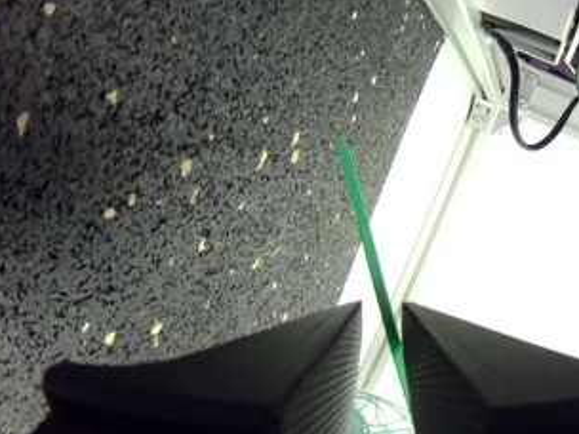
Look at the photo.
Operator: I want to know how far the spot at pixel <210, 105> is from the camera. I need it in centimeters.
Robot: About 11.9 centimeters.
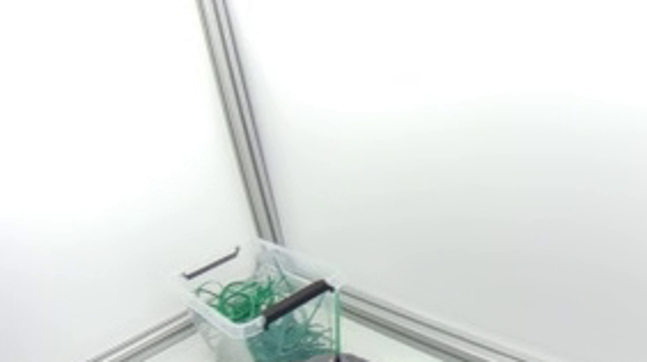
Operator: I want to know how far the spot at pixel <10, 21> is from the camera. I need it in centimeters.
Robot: About 77.1 centimeters.
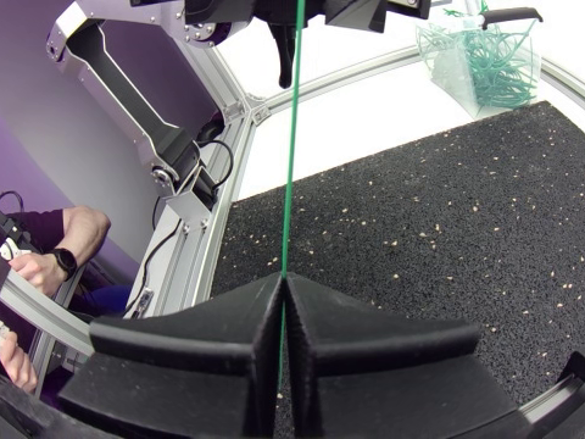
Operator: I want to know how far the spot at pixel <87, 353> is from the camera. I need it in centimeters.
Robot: About 18.4 centimeters.
